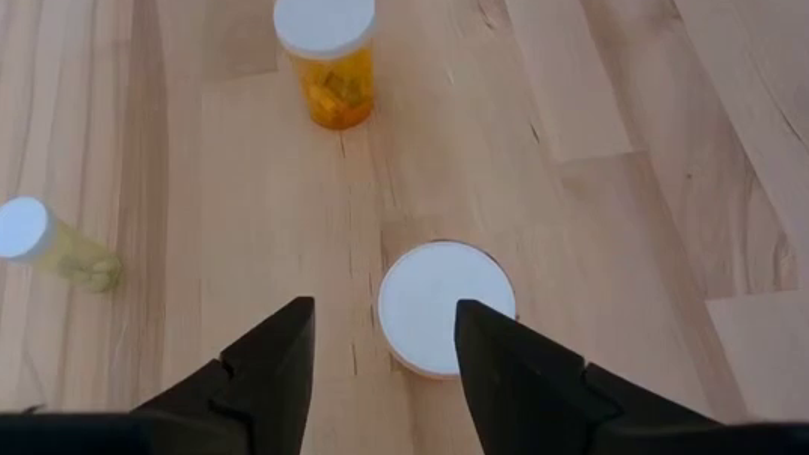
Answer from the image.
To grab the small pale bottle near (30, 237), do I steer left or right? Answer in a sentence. Relative to the end effector, the small pale bottle near (30, 237) falls on the left.
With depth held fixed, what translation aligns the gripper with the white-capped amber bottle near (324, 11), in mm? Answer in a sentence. In the plane perpendicular to the gripper's axis, the tool must move to align with the white-capped amber bottle near (324, 11) by 21 mm to the left and 78 mm up.
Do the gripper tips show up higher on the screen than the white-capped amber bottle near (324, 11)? No.
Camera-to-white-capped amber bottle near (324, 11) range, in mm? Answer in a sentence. The white-capped amber bottle near (324, 11) has a depth from the camera of 212 mm.
